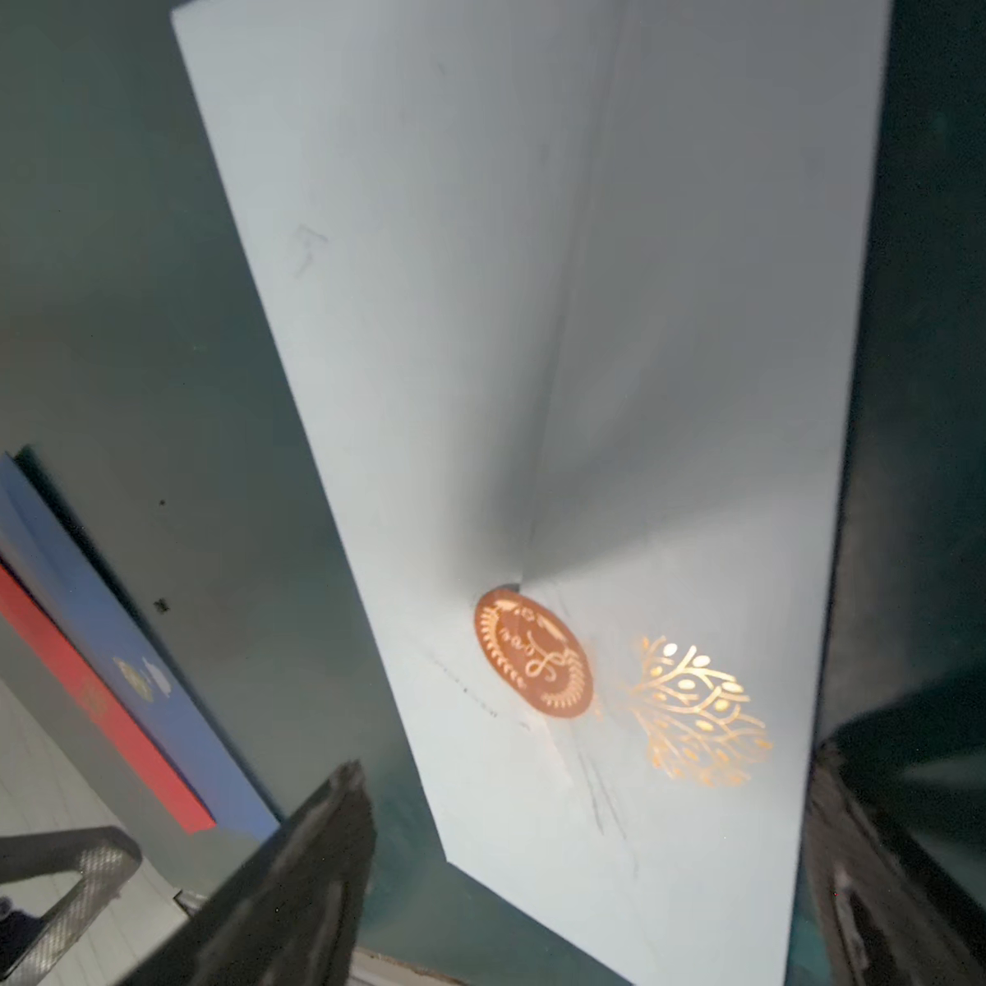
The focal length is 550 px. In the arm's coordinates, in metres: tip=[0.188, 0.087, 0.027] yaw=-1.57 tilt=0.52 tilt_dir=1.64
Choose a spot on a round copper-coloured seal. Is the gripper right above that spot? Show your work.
Round copper-coloured seal: pixel (532, 648)
Spot straight below the gripper: (629, 711)
Error right in the image ≈ -0.023 m
Error up in the image ≈ 0.005 m
Image right, in the arm's axes = (cos(yaw), sin(yaw)) = (cos(-1.57), sin(-1.57)) = (0.001, -1.000)
Image up, in the arm's axes = (-sin(yaw), cos(yaw)) = (1.000, 0.001)
Move = error right * image right + error up * image up = -0.023 * (0.001, -1.000) + 0.005 * (1.000, 0.001) = (0.005, 0.023) m
Target = tip + move = (0.188, 0.087) + (0.005, 0.023) = (0.193, 0.110) m
Distance to move = sqrt(0.005^2 + 0.023^2) = 0.024 m
Lined up (within 0.02 m)? 0.024 >= 0.02, so no
